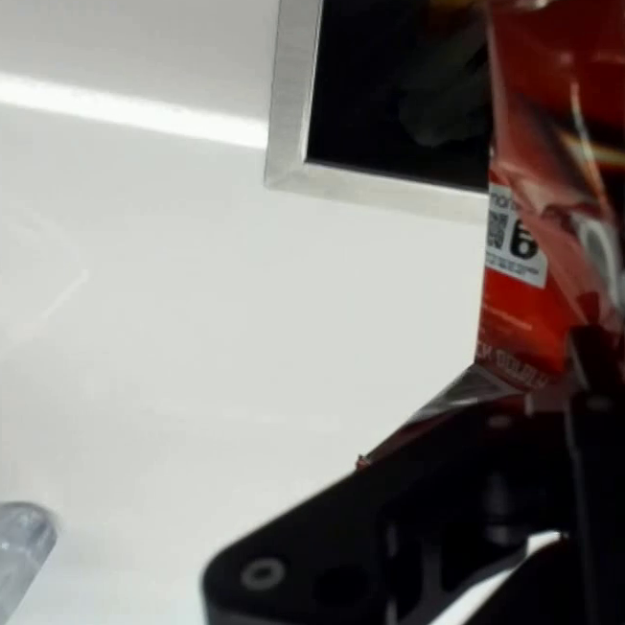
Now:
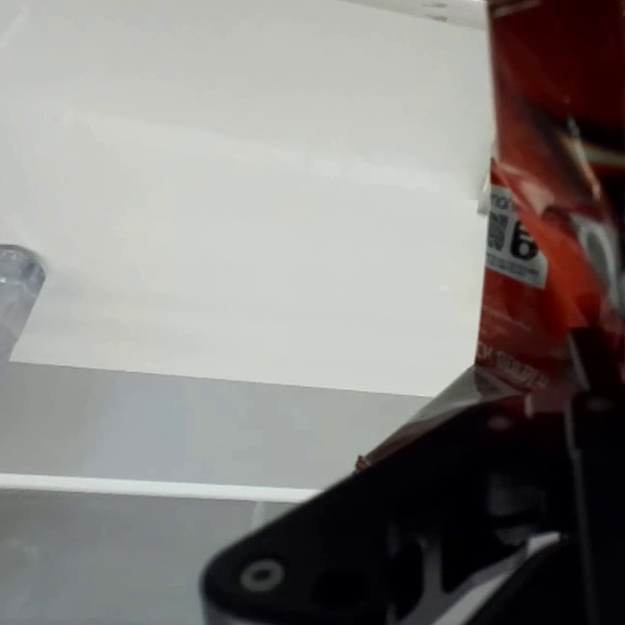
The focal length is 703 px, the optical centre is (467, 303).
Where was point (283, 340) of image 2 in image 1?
hidden
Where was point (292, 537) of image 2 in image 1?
on the gripper
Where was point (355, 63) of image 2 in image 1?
[426, 277]
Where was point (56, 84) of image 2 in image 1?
[109, 313]
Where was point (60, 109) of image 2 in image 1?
[110, 340]
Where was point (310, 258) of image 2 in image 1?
hidden
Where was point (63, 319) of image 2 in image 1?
[66, 598]
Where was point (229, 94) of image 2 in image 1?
[291, 316]
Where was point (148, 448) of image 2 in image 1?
out of view
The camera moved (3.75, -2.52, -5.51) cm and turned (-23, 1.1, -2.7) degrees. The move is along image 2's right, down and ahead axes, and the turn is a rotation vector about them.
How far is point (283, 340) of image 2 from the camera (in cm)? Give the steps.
Match in image 1: hidden, so can't triangulate
Estimated depth ~ 56.7 cm
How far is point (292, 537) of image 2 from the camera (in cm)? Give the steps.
Match in image 1: it moves with the camera, so can't triangulate
Estimated depth ~ 9.2 cm
